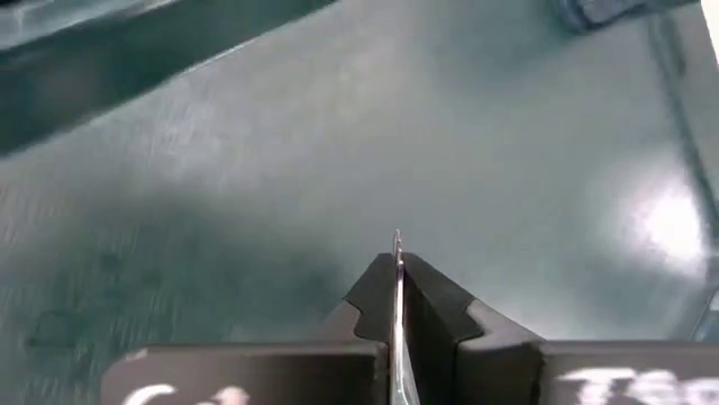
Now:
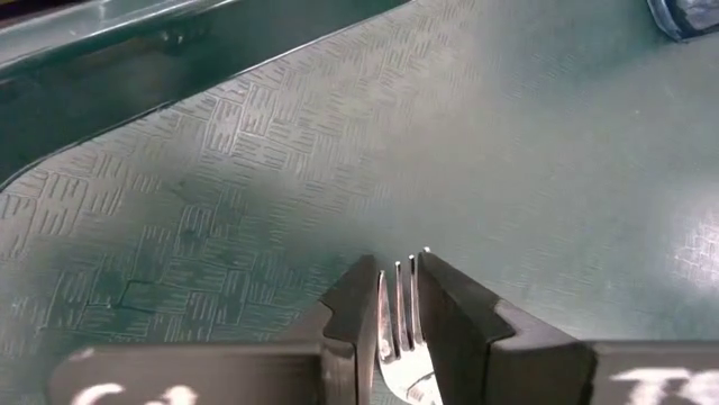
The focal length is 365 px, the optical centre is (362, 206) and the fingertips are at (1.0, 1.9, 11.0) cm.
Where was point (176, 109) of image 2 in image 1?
[105, 121]
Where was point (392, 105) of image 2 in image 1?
[330, 107]
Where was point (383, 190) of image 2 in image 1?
[331, 194]
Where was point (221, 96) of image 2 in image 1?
[155, 104]
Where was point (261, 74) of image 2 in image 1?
[198, 78]
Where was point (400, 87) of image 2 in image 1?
[334, 88]
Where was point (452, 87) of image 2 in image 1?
[383, 86]
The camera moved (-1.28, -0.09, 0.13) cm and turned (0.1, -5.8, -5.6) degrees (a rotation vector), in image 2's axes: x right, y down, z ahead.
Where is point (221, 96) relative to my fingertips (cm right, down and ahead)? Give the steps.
Same point in image 1: (155, 104)
Lens distortion: small
Corrected for the turn = (155, 104) rotated by (-0.1, 5.8, 5.6) degrees = (212, 93)
Shift in x = 212 - 221 = -9 px, too small to triangulate
Depth by eye: about 11.3 cm
Right of the camera = (x - centre x) * depth / focal length = (221 - 362) * 11.3 / 365 = -4.4 cm
Down from the camera = (y - centre y) * depth / focal length = (96 - 206) * 11.3 / 365 = -3.4 cm
Offset = (right, down, depth) - fingertips = (-4.4, -3.4, 11.3) - (1.0, 1.9, 11.0) = (-5.4, -5.3, 0.3) cm
Between the fingers? no
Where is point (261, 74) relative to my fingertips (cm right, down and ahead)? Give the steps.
Same point in image 1: (198, 78)
Lens distortion: small
Corrected for the turn = (198, 78) rotated by (-0.1, 5.8, 5.6) degrees = (253, 70)
Shift in x = 253 - 261 = -8 px, too small to triangulate
Depth by eye: about 11.8 cm
Right of the camera = (x - centre x) * depth / focal length = (261 - 362) * 11.8 / 365 = -3.3 cm
Down from the camera = (y - centre y) * depth / focal length = (74 - 206) * 11.8 / 365 = -4.3 cm
Offset = (right, down, depth) - fingertips = (-3.3, -4.3, 11.8) - (1.0, 1.9, 11.0) = (-4.3, -6.2, 0.8) cm
Between the fingers? no
